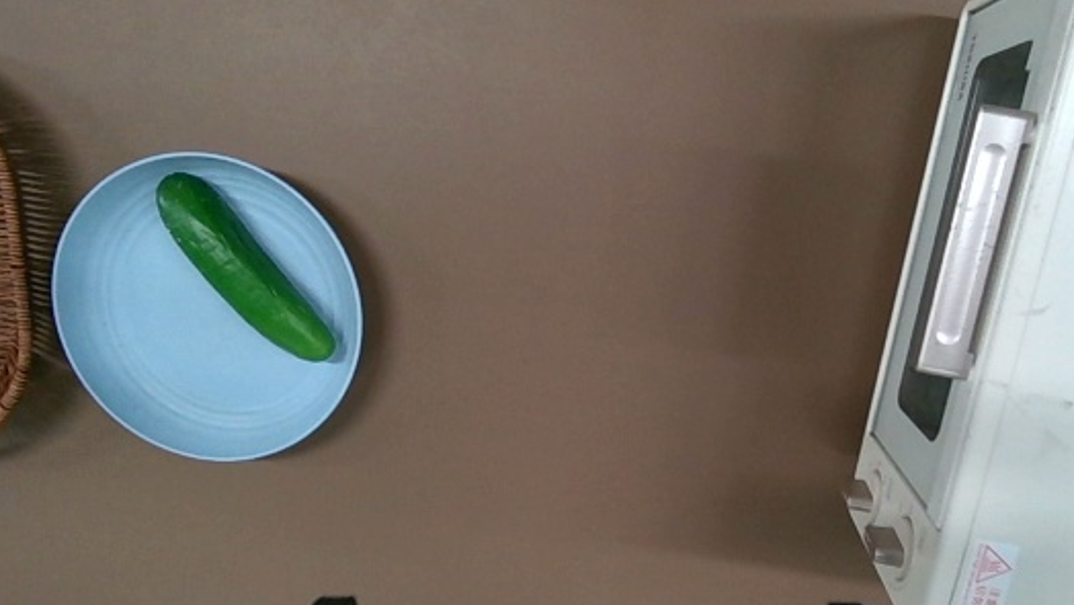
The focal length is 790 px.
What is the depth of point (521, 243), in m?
0.581
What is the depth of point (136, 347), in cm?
59.4
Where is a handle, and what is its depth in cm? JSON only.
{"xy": [1001, 134], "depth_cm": 37.4}
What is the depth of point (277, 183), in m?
0.555
